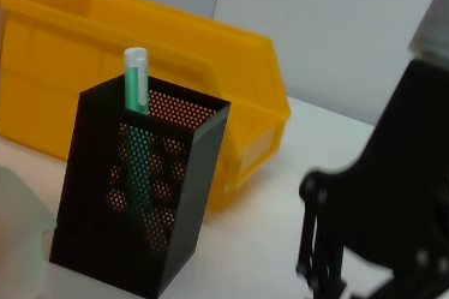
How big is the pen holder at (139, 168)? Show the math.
True span ≈ 13.0 cm
Edge pixels: (110, 283), (160, 80)
Span in pixels = √((160 - 110)² + (283 - 80)²) = 209 px
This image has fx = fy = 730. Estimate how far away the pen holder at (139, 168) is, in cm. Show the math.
Depth = focal length · true span / span in pixels = 730 · 13.0 / 209 = 45.4 cm
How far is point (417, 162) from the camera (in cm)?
33.6
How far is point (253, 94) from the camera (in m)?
0.649
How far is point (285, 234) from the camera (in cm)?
55.8
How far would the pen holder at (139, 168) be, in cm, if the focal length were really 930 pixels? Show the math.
Depth = focal length · true span / span in pixels = 930 · 13.0 / 209 = 57.8 cm
